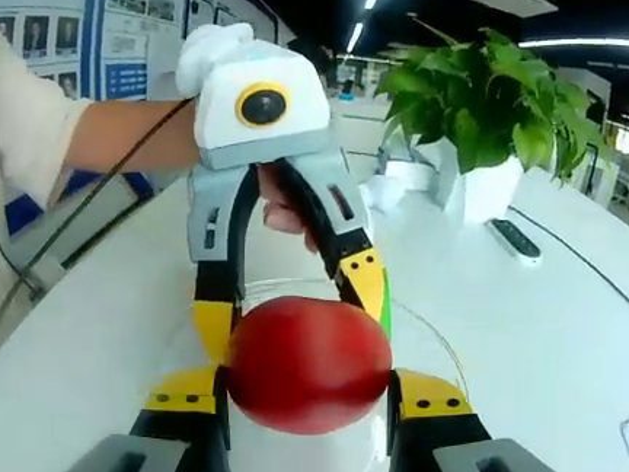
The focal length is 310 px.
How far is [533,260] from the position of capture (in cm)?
35.2

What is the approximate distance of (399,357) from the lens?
229mm

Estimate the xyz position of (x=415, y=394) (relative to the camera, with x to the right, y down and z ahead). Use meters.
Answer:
(0.032, 0.051, 0.086)

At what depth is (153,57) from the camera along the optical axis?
6.210ft

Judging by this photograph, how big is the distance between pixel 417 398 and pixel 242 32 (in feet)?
0.688

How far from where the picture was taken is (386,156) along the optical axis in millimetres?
580

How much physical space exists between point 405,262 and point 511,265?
161 millimetres

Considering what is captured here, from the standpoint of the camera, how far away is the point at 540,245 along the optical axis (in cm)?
41.2

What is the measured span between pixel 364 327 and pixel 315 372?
0.025 m

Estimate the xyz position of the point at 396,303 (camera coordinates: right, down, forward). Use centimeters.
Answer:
(8.0, 6.6, 28.9)

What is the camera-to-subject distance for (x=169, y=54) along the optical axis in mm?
2102

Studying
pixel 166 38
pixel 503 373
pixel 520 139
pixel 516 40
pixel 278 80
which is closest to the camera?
pixel 278 80

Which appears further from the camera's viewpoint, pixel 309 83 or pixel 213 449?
pixel 309 83

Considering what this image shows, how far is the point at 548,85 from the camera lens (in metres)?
0.270

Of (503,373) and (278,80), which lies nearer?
(278,80)

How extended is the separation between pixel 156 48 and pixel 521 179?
2.570 metres

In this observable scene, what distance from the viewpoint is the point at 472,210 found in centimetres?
45.8

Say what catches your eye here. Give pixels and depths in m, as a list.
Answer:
- green potted plant [485,114]: 0.339 m
